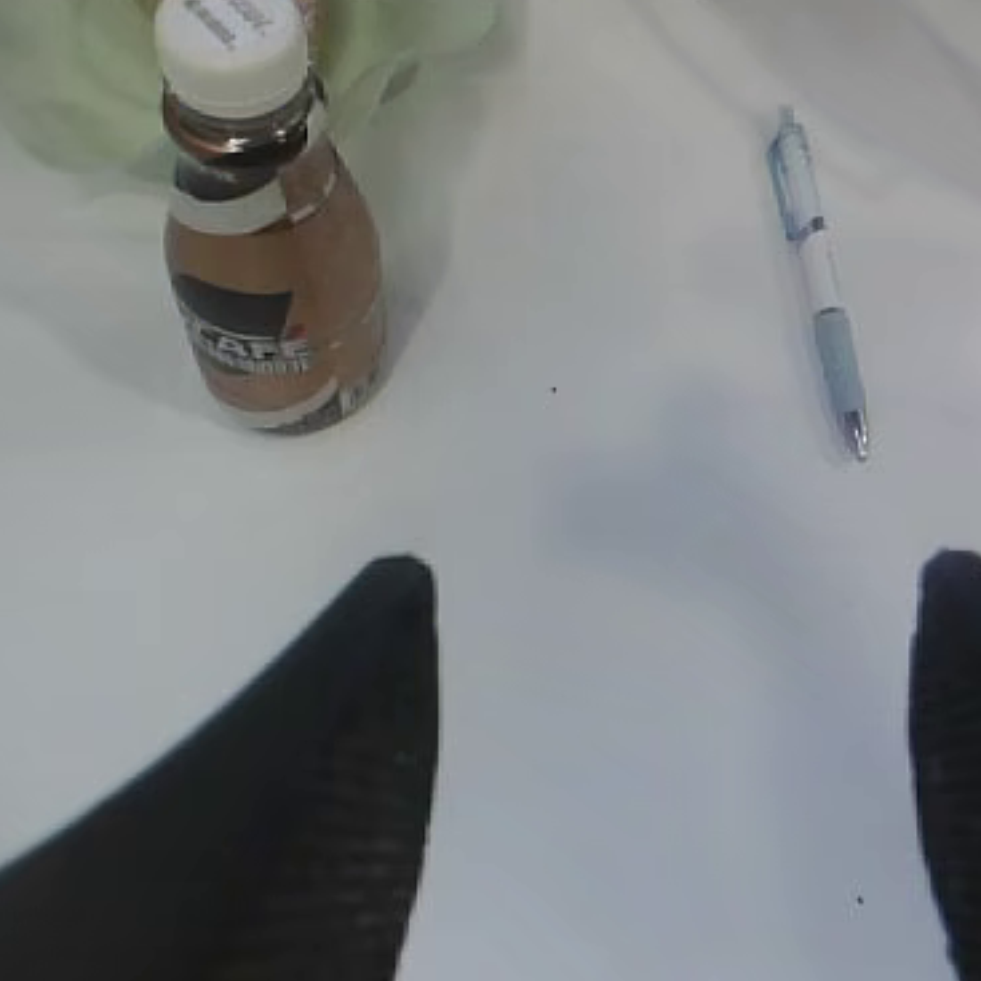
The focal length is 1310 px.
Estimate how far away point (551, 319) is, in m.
0.45
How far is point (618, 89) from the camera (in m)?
0.51
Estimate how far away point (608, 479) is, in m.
0.42
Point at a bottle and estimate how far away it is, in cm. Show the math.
Position in the image: (271, 252)
Endpoints: (169, 207), (361, 195)
Apparent size = √((361 − 169)² + (207 − 195)²) = 192 px
Physical size ≈ 4.9 cm
Depth = focal length × physical size / apparent size = 1310 × 4.9 / 192 = 33.4 cm
